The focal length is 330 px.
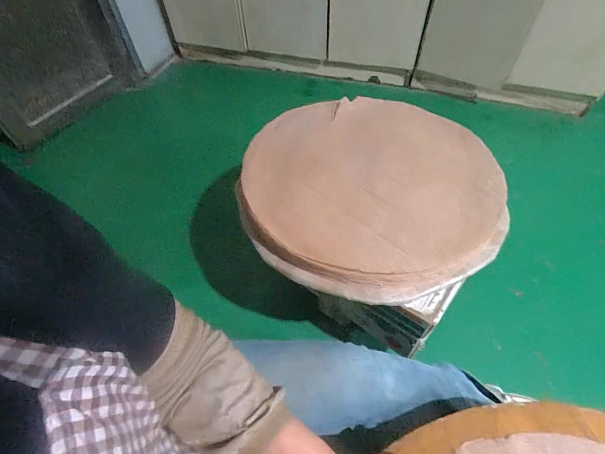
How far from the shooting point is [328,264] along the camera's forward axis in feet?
1.869

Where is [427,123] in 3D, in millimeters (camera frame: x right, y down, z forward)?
(300, -248, 781)

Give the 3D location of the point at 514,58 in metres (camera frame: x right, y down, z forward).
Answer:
(0.817, -0.650, 1.253)

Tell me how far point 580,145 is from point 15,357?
1.683 meters

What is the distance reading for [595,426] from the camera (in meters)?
0.419

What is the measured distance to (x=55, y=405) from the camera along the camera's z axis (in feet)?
0.641

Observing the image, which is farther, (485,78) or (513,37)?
(485,78)

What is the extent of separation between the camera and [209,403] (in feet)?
1.044

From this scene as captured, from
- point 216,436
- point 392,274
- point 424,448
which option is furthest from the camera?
point 392,274

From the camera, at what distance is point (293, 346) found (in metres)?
0.477

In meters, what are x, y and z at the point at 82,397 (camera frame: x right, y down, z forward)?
(-0.146, 0.113, 0.215)

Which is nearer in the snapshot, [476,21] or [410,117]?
[410,117]

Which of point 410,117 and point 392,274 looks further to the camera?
point 410,117

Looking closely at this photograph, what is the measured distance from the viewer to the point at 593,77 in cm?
116.7

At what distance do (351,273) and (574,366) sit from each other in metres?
0.991

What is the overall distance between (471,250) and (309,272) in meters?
0.291

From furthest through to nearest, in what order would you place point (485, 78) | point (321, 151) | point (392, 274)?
point (485, 78) → point (321, 151) → point (392, 274)

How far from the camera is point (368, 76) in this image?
1.419 m

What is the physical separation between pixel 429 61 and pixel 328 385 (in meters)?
1.387

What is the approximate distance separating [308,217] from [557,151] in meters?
1.223

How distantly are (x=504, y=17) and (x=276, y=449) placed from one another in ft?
4.922

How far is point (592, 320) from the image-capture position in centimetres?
103.9

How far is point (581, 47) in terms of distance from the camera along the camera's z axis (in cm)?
115.2
